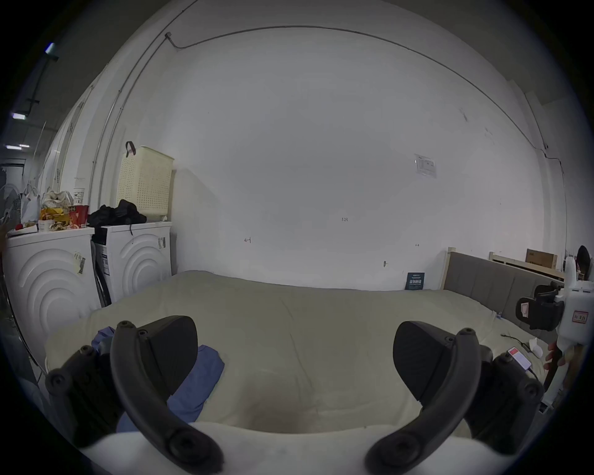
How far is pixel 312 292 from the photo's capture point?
1031mm

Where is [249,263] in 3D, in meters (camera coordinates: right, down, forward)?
(-0.336, 0.174, 1.191)

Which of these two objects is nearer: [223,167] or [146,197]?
[146,197]

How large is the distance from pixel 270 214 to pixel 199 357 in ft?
3.068

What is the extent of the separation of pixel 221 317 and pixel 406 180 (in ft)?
4.681

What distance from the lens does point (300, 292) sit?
100.5 cm

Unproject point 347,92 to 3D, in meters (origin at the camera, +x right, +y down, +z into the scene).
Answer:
(0.406, -1.176, 1.057)

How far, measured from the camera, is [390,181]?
1.108 meters

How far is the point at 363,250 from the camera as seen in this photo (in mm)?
1152

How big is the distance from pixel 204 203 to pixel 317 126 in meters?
1.006

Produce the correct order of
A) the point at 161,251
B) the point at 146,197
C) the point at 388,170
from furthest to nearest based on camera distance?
the point at 388,170, the point at 161,251, the point at 146,197

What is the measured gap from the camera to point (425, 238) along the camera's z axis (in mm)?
1125

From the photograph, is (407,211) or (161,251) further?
(407,211)

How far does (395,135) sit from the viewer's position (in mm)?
1074

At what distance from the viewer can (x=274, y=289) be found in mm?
1014

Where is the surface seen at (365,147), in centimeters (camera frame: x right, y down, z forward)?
(48.9, -65.8, 109.5)

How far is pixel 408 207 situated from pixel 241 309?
1.262m

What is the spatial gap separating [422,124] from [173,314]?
6.914 feet

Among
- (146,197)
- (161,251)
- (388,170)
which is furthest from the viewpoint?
(388,170)

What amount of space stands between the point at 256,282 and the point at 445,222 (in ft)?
5.053

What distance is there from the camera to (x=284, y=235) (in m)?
1.166

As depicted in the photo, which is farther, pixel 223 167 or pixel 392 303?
pixel 223 167

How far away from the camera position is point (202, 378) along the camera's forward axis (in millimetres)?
308
